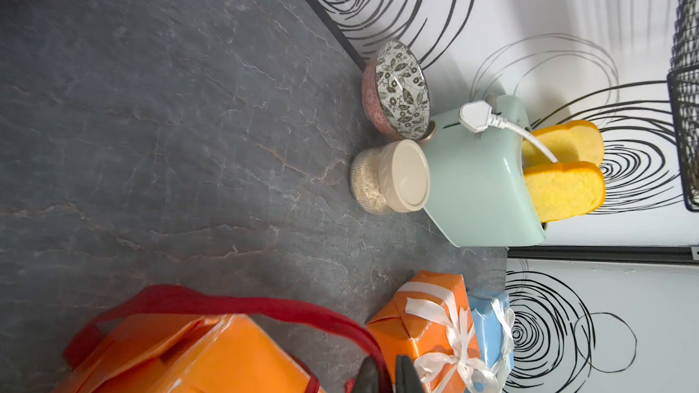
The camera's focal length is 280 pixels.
Needed: the hand-frame displacement taking the fingertips to the small orange box at <186, 382>. Answer in a sentence.
The small orange box at <186, 382> is 8.5 cm to the left, 3.0 cm down and 1.3 cm forward.
If the gripper were to line up with the medium orange gift box at <422, 326>, would it shift left or right? Tell me briefly.
Right, no doubt.
How far forward of the tool tip is the medium orange gift box at <422, 326>, along the tool axis? Tell me briefly.
Something like 16.4 cm.
